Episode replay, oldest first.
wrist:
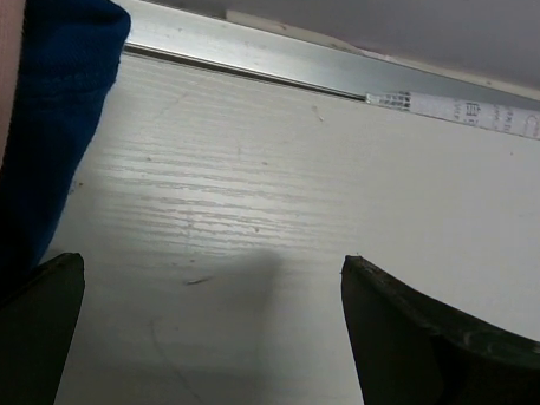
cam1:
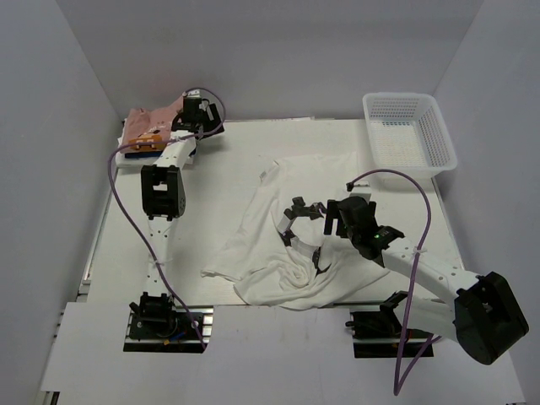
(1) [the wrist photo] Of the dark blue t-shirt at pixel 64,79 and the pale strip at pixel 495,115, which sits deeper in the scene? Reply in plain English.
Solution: Of the dark blue t-shirt at pixel 64,79 and the pale strip at pixel 495,115, the one farther from the camera is the pale strip.
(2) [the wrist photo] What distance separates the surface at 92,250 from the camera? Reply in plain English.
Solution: The depth at the surface at 92,250 is 164 mm.
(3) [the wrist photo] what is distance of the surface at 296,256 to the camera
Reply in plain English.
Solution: The range from the camera to the surface at 296,256 is 190 mm.
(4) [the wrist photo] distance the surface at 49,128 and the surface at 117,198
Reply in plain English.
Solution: The 3D distance between the surface at 49,128 and the surface at 117,198 comes to 45 mm.
